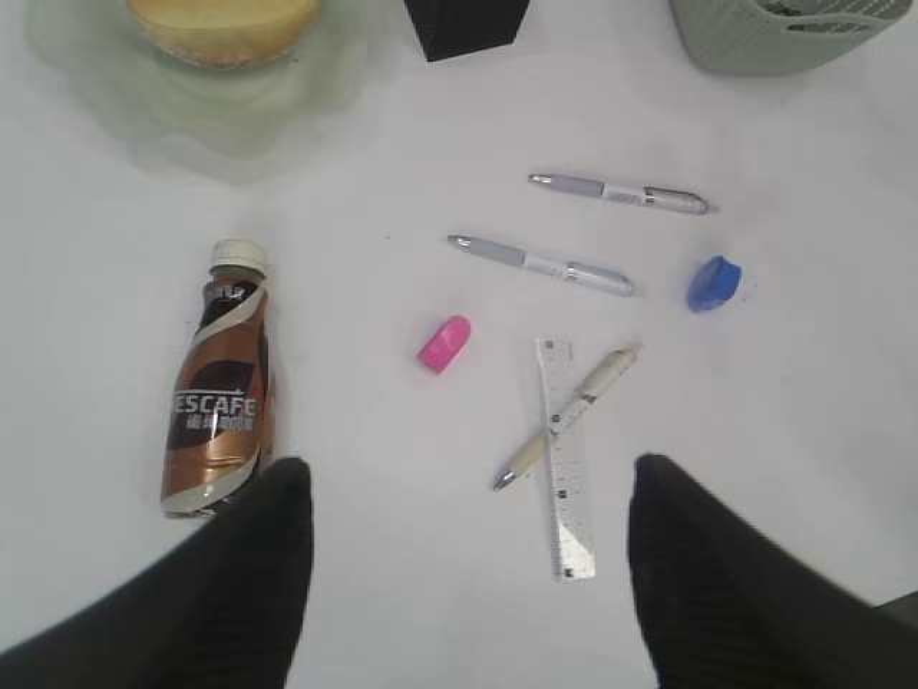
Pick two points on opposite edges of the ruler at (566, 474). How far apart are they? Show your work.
True span: about 15.7 cm
Endpoints: (554, 339), (576, 579)
Apparent span = sqrt((576 - 554)^2 + (579 - 339)^2) = 241 px
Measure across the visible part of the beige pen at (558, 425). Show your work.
True span: about 13.5 cm
Endpoints: (498, 490), (630, 349)
Apparent span = sqrt((630 - 498)^2 + (490 - 349)^2) = 193 px
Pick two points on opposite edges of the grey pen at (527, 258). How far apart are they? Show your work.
True span: about 13.8 cm
Endpoints: (449, 236), (634, 288)
Apparent span = sqrt((634 - 449)^2 + (288 - 236)^2) = 192 px
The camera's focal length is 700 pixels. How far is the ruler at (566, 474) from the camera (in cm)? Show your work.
Distance = focal length * true span / apparent span = 700 * 15.7 / 241 = 45.6 cm
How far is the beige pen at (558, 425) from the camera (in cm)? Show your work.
Distance = focal length * true span / apparent span = 700 * 13.5 / 193 = 49.0 cm
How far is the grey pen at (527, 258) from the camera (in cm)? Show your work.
Distance = focal length * true span / apparent span = 700 * 13.8 / 192 = 50.3 cm
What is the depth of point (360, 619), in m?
0.43
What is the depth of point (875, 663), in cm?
6.4
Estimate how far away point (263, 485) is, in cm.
10.5
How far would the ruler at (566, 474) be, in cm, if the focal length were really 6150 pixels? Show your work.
Distance = focal length * true span / apparent span = 6150 * 15.7 / 241 = 400.6 cm
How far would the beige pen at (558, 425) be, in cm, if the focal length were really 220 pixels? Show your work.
Distance = focal length * true span / apparent span = 220 * 13.5 / 193 = 15.4 cm
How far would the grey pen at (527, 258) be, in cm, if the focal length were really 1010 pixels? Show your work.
Distance = focal length * true span / apparent span = 1010 * 13.8 / 192 = 72.6 cm
